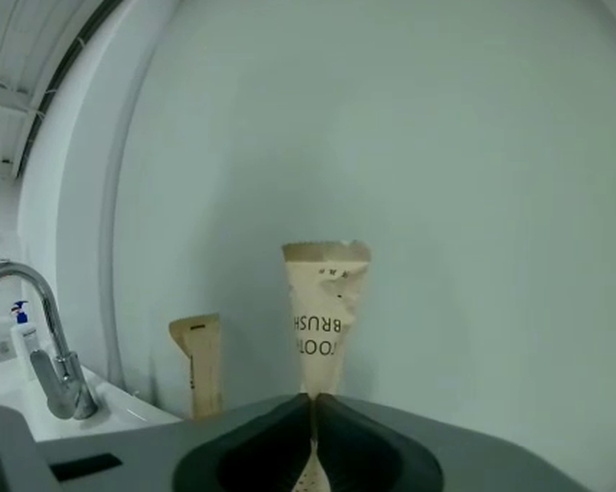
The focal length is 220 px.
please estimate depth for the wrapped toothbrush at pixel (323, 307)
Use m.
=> Around 0.108 metres
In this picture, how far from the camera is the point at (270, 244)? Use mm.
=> Around 329 millimetres
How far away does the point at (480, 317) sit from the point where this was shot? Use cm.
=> Around 22.4 centimetres
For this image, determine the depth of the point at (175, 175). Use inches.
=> Around 16.6 inches
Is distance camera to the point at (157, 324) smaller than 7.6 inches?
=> No
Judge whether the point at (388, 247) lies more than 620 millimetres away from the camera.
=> No
